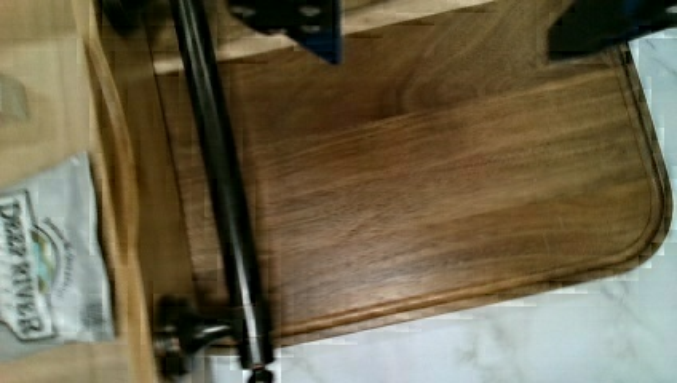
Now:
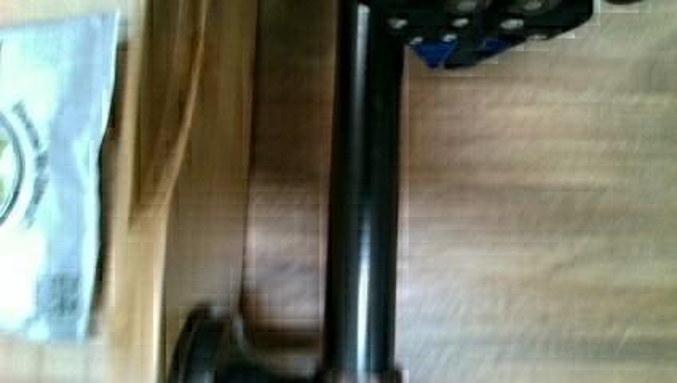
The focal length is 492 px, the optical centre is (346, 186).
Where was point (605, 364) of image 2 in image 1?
[389, 279]
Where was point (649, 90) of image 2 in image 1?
[380, 120]
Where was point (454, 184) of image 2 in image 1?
[284, 201]
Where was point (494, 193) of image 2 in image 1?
[307, 201]
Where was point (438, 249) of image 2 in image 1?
[284, 241]
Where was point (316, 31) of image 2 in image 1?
[185, 134]
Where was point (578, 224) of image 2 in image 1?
[357, 206]
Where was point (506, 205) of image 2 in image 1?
[316, 205]
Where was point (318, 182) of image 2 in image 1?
[207, 221]
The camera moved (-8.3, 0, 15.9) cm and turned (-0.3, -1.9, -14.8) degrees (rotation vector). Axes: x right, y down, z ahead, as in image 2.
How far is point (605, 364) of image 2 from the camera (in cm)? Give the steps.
Same point in image 1: (389, 279)
Lens distortion: small
Without the rotation = (389, 279) rotated by (0.3, 1.9, 14.8) degrees = (380, 287)
Parallax in x = 380 − 605 = -225 px
Pixels from centre = 380 − 346 = 34 px
Depth = (focal length × move right − pixels from centre × move ahead) ÷ parallax = (492 × (-8.3) − 34 × 15.9) ÷ (-225) = (-4083.6 − 540.6) ÷ (-225) = -4624.2 ÷ (-225) = 20.6 cm
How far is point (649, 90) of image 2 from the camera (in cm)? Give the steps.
Same point in image 1: (380, 120)
Lens distortion: small
Without the rotation = (380, 120) rotated by (0.3, 1.9, 14.8) degrees = (412, 130)
Parallax in x = 412 − 649 = -237 px
Pixels from centre = 412 − 346 = 66 px
Depth = (focal length × move right − pixels from centre × move ahead) ÷ parallax = (492 × (-8.3) − 66 × 15.9) ÷ (-237) = (-4083.6 − 1049.4) ÷ (-237) = -5133 ÷ (-237) = 21.7 cm
